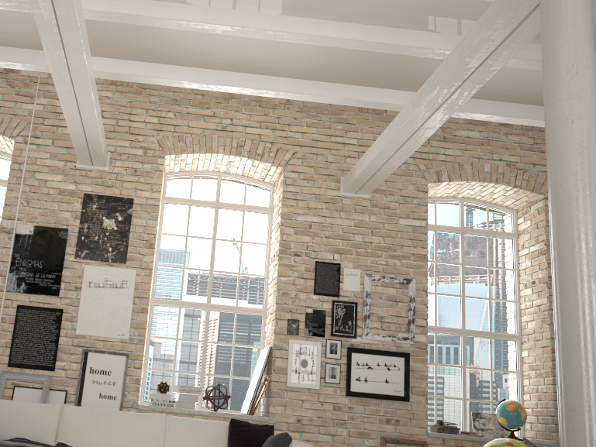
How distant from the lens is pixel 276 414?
25.0 ft

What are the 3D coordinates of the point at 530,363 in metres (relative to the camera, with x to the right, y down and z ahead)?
(2.76, 1.69, 8.84)

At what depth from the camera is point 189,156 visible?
325 inches

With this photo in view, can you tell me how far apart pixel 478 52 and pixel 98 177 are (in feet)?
14.9

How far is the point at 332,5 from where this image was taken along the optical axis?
22.5 feet

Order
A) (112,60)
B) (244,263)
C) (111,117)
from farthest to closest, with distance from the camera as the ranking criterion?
(244,263) > (111,117) > (112,60)

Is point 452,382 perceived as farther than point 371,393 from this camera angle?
Yes

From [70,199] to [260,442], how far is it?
11.7ft

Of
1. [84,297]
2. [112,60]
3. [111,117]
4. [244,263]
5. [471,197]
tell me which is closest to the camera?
[112,60]

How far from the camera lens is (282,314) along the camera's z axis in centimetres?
789

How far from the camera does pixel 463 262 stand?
9.23m

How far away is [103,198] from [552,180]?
544 cm

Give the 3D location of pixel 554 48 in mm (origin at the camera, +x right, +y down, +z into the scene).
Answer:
(1285, -890, 3737)

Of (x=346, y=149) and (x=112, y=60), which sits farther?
(x=346, y=149)

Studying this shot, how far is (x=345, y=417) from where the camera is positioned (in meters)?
7.75

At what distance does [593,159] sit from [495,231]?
6.02m

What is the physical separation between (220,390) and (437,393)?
2.64m

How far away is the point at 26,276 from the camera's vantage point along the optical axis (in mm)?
7375

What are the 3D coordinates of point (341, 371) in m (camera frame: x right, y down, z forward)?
(0.47, 1.65, 7.87)

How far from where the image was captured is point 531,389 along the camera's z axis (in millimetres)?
8755

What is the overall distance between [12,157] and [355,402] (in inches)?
189

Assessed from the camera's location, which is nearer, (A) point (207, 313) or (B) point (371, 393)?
(B) point (371, 393)

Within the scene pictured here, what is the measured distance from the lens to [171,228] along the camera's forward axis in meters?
8.58
